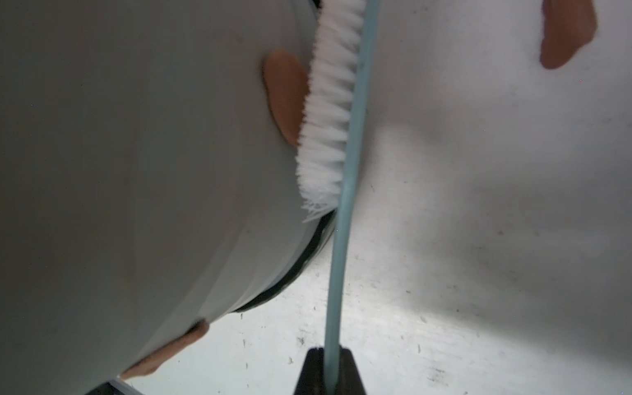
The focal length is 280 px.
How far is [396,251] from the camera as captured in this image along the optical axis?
142 millimetres

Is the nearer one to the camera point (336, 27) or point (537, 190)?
point (336, 27)

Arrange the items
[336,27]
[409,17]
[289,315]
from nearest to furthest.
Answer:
1. [336,27]
2. [409,17]
3. [289,315]

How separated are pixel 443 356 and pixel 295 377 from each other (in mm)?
94

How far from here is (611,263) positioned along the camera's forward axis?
0.339 ft

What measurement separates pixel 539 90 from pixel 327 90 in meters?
0.093

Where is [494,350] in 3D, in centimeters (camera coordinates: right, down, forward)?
(8.2, 6.5, 12.3)

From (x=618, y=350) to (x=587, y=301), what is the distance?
1.9cm

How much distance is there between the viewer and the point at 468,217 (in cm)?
12.6

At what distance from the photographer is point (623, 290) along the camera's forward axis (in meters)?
0.102

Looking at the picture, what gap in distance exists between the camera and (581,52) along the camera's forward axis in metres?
0.106

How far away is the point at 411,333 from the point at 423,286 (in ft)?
0.081

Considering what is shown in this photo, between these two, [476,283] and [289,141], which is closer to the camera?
[289,141]

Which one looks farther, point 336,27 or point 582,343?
point 582,343

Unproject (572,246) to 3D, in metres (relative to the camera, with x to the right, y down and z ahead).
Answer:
(0.104, 0.018, 0.109)

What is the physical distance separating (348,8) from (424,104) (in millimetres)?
65

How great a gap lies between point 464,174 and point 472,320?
0.064 m

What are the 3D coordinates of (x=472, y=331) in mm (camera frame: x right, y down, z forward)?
(73, 59, 127)

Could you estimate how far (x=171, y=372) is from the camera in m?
0.239

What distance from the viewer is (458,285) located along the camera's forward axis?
0.423ft

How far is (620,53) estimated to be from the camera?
101 mm

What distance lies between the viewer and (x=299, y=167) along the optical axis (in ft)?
0.285

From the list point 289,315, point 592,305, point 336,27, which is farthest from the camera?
point 289,315
